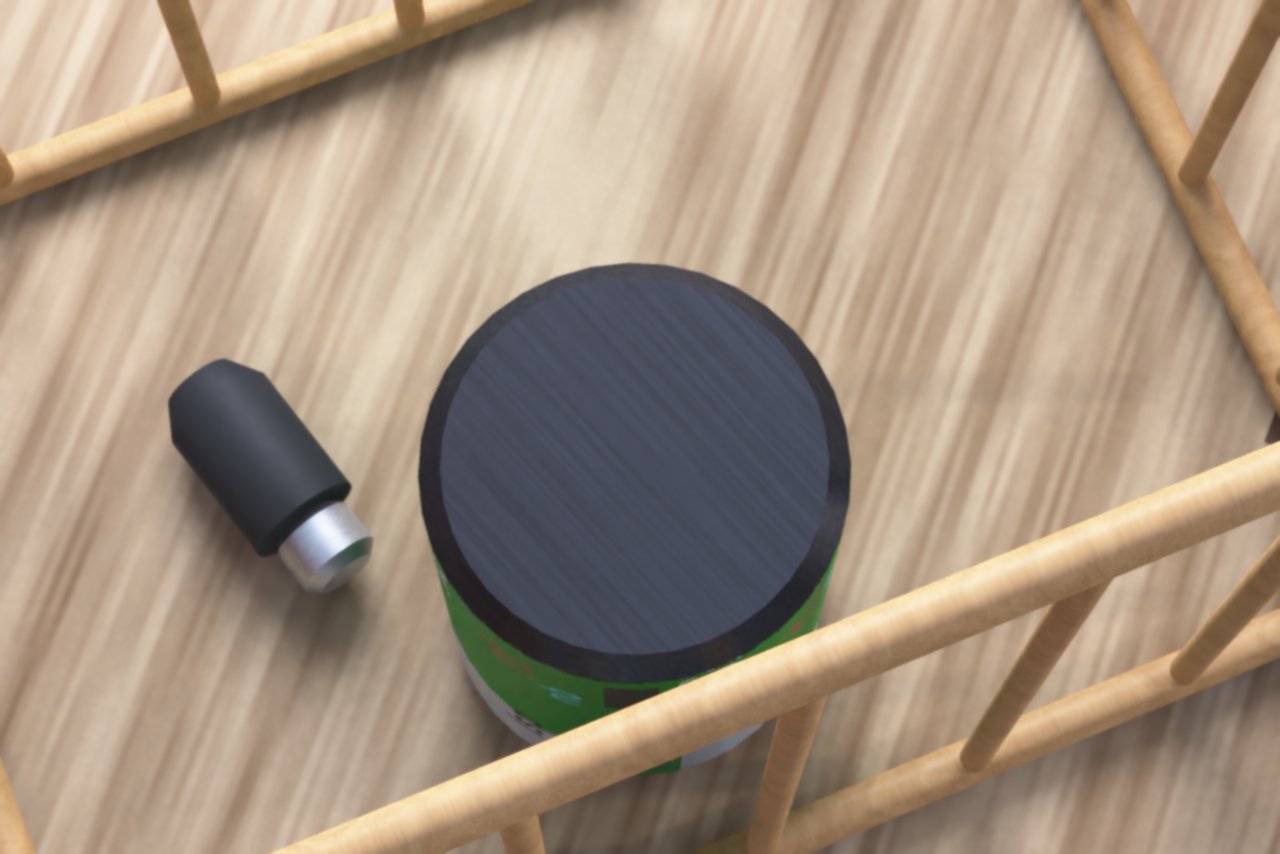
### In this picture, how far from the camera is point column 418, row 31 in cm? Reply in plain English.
The camera sees point column 418, row 31 at a depth of 67.8 centimeters.

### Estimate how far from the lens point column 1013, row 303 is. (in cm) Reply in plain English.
Along the camera's viewing axis, point column 1013, row 303 is 67.2 centimeters out.

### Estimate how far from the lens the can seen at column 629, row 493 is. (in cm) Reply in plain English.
The camera sees the can seen at column 629, row 493 at a depth of 54.9 centimeters.

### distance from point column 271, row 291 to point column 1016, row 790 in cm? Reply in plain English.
Measured in 3D, the distance from point column 271, row 291 to point column 1016, row 790 is 18.4 centimeters.

